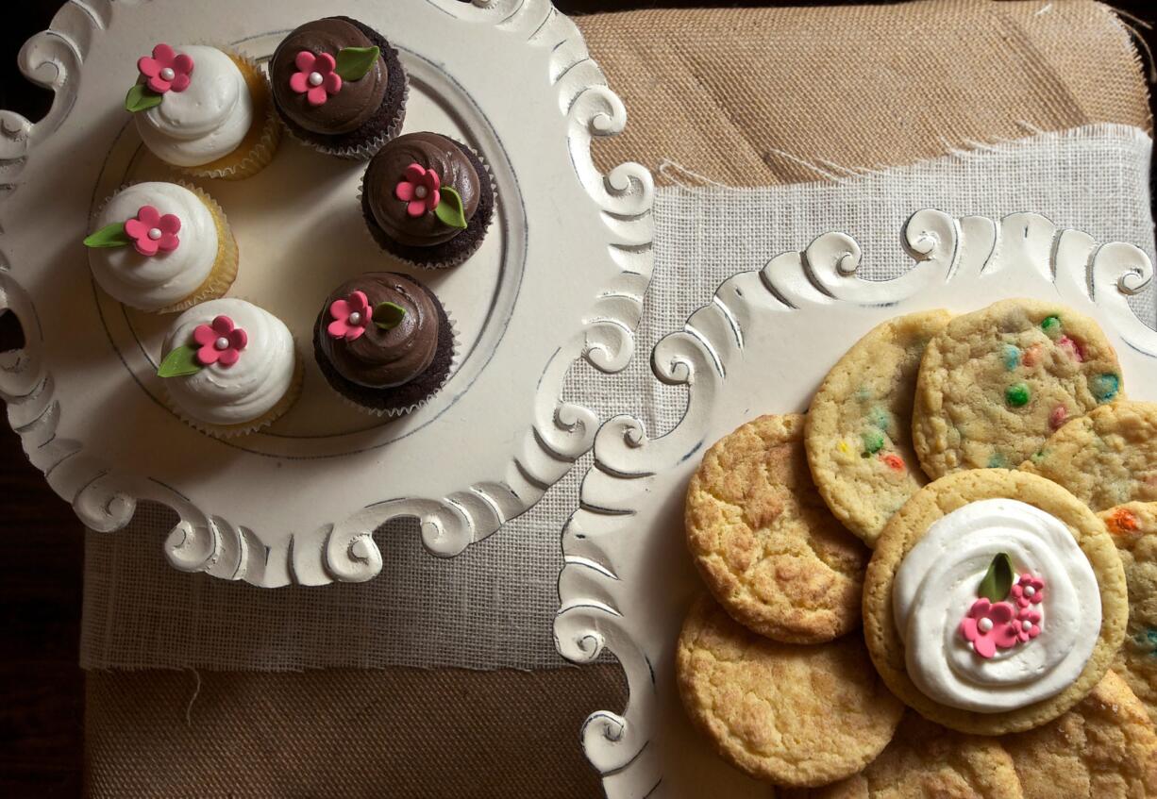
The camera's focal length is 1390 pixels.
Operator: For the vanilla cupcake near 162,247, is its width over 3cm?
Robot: Yep.
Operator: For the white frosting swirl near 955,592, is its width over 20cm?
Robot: Nope.
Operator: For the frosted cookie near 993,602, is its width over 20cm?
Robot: Nope.
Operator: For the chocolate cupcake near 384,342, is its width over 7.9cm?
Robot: Nope.
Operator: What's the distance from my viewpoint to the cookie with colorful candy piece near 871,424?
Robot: Approximately 49.2cm.
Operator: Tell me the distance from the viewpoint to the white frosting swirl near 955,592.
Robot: Approximately 46.1cm.
